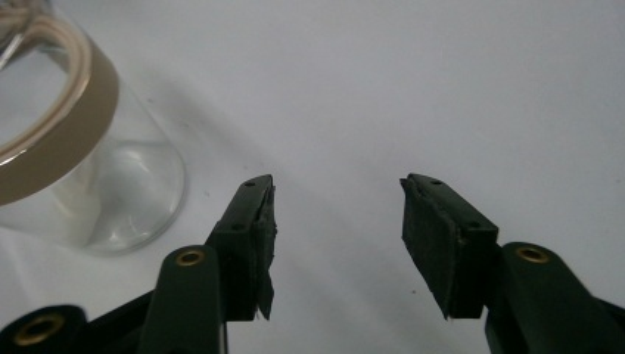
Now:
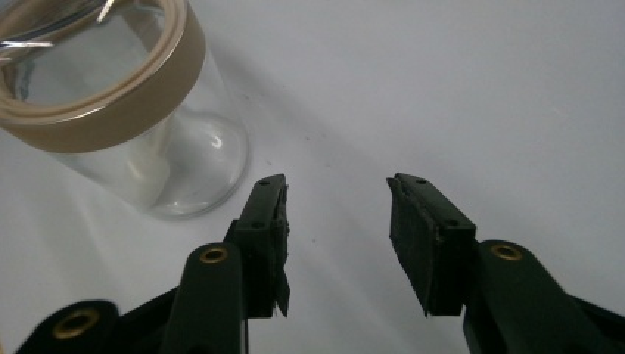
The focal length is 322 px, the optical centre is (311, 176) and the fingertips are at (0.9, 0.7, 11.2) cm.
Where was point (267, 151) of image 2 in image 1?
[206, 180]
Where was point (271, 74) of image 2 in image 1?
[211, 101]
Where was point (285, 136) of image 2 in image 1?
[223, 164]
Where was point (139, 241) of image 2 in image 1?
[74, 280]
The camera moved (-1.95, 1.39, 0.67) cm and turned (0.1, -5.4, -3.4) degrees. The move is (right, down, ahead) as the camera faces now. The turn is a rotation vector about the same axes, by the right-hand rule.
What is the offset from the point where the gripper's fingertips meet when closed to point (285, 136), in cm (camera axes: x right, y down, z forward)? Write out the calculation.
Match in image 1: (223, 164)
Lens distortion: small
Without the rotation = (223, 164) rotated by (-0.1, 5.4, 3.4) degrees = (256, 161)
Parallax in x = 256 - 285 = -29 px
Pixels from centre = 256 - 311 = -55 px
Depth = (focal length · move right - pixels from centre · move ahead) / parallax = (322 · (-1.95) - (-55) · 0.67) / (-29) = (-627.9 - (-36.85)) / (-29) = -591.05 / (-29) = 20.4 cm
Right of the camera = (x - centre x) · depth / focal length = (285 - 311) · 20.4 / 322 = -1.6 cm
Down from the camera = (y - centre y) · depth / focal length = (136 - 176) · 20.4 / 322 = -2.5 cm
Offset = (right, down, depth) - fingertips = (-1.6, -2.5, 20.4) - (0.9, 0.7, 11.2) = (-2.5, -3.2, 9.2) cm
Between the fingers? no
